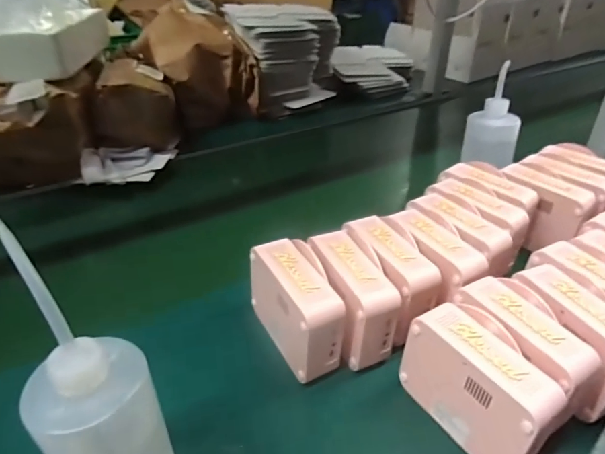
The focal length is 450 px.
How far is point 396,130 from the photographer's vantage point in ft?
3.740

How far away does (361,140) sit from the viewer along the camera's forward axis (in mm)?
1129

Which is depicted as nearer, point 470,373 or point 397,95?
point 470,373

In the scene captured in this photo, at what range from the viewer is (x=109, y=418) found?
11.46 inches

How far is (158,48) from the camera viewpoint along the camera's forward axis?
0.915 m

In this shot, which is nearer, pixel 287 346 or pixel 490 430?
pixel 490 430

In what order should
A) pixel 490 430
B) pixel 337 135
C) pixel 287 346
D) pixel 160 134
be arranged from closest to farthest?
pixel 490 430
pixel 287 346
pixel 160 134
pixel 337 135

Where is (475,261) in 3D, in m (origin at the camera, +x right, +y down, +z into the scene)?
(0.180, 0.036, 0.463)

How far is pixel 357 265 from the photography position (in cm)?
44.9

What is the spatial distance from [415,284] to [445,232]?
3.52 inches

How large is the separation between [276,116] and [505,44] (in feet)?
2.343

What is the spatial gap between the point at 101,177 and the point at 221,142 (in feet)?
0.994

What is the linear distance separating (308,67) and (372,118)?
0.213 metres

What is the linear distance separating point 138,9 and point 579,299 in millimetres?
1504

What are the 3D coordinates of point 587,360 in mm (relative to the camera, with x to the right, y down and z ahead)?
(233, 109, 364)

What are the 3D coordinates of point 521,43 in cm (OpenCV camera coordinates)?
(62.7, -52.6, 127.5)

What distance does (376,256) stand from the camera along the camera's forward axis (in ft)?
1.516

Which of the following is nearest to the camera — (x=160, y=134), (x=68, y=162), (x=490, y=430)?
(x=490, y=430)

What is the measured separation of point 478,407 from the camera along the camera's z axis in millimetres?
365

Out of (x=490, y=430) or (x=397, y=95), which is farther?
(x=397, y=95)

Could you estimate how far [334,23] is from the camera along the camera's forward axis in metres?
1.062

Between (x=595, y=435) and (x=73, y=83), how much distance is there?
0.869m

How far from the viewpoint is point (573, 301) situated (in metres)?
0.411
